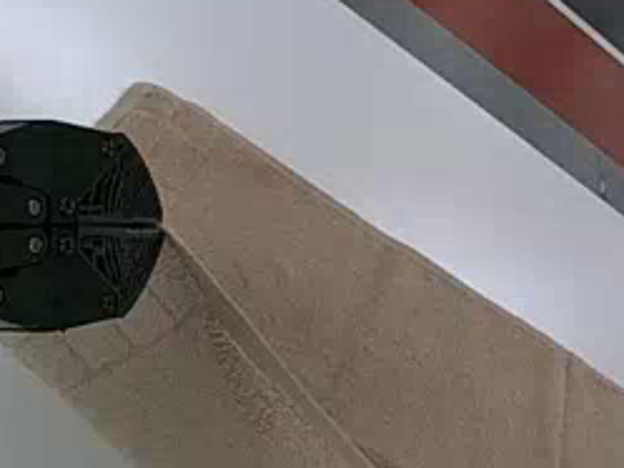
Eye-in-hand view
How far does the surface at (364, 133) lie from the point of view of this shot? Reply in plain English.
The camera is 46.3 cm from the surface at (364, 133).
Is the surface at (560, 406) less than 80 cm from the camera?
yes
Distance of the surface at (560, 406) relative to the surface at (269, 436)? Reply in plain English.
About 24.7 cm, straight-line.
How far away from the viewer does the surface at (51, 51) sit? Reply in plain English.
The surface at (51, 51) sits about 36.5 cm away.
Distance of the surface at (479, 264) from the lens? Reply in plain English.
Looks like 45.9 cm.
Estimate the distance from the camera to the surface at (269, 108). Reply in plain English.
42.9 cm, roughly.
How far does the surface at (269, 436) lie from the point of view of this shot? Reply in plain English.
31.7 cm from the camera.
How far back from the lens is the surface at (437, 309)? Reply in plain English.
The camera is 41.1 cm from the surface at (437, 309).
